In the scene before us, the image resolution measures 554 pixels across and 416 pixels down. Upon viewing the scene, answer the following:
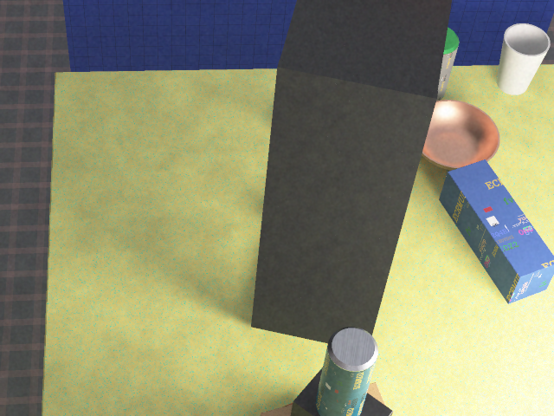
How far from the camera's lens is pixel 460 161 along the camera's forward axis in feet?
5.73

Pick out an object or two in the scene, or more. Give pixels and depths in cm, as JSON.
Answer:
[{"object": "bowl", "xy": [460, 135], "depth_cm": 178.0}, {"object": "cup", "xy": [521, 57], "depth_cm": 176.6}]

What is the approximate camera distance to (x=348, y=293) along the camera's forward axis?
1429 mm

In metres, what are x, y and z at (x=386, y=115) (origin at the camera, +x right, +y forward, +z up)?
(0.114, 1.156, 0.096)

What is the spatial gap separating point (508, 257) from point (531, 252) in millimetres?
36

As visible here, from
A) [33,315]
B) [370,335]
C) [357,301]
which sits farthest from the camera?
[33,315]

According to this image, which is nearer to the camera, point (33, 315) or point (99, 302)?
point (99, 302)

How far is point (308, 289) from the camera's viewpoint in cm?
144.1

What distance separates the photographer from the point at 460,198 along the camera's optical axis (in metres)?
1.63

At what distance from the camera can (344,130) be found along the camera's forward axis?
1186 mm

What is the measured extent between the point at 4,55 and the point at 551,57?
4.484ft

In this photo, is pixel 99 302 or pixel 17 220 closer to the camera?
pixel 99 302

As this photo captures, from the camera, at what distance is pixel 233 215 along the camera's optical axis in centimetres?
165.7

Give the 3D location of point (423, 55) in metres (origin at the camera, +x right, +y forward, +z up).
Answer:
(0.153, 1.158, 0.160)

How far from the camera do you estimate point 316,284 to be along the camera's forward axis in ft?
4.68

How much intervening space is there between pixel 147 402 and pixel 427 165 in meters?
0.59

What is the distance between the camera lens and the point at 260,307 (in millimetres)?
1497

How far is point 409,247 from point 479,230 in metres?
0.11
